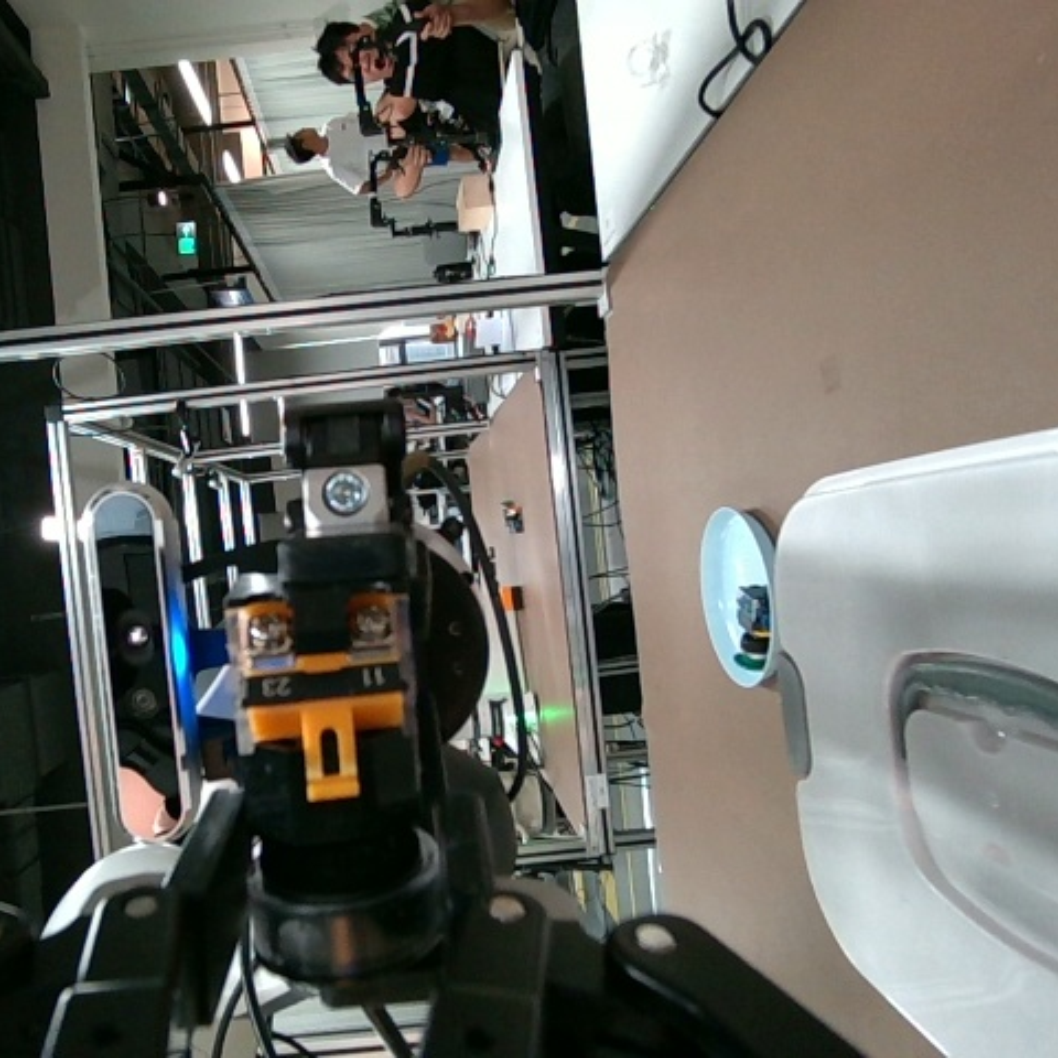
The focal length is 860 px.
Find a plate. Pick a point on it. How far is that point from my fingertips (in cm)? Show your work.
Where the fingertips would meet: pixel (350, 843), depth ≈ 16.4 cm
Plate: pixel (737, 549), depth ≈ 85.2 cm
Forward = object depth - fingertip depth = 85.2 - 16.4 = 68.8 cm
Right of the fingertips ≈ 34.2 cm
Down from the fingertips ≈ -4.2 cm
Straight-line distance = sqrt(forward^2 + right^2 + down^2) = sqrt(68.8^2 + 34.2^2 + (-4.2)^2) = 76.9 cm
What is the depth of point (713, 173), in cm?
87.6
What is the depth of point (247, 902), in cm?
14.9
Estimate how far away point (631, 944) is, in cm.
10.7
